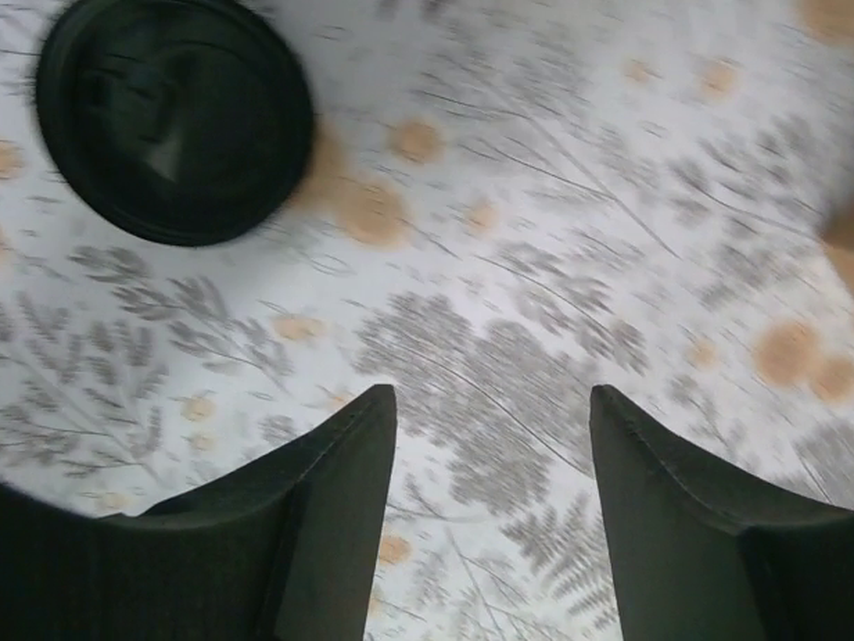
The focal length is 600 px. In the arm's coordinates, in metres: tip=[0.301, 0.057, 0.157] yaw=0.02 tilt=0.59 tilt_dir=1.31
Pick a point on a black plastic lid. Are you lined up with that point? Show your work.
Black plastic lid: at (172, 93)
Going straight down, the gripper lands at: (443, 261)
Error right in the picture: about -0.103 m
Error up in the picture: about 0.074 m
Picture right, in the arm's axes = (cos(yaw), sin(yaw)) = (cos(0.02), sin(0.02)) = (1.000, 0.020)
Picture up, in the arm's axes = (-sin(yaw), cos(yaw)) = (-0.020, 1.000)
Move = error right * picture right + error up * picture up = -0.103 * (1.000, 0.020) + 0.074 * (-0.020, 1.000) = (-0.104, 0.072) m
Target = tip + move = (0.301, 0.057) + (-0.104, 0.072) = (0.197, 0.129) m
Length of the move = sqrt((-0.104)^2 + 0.072^2) = 0.126 m
Lined up (within 0.02 m)? 0.126 >= 0.02, so no
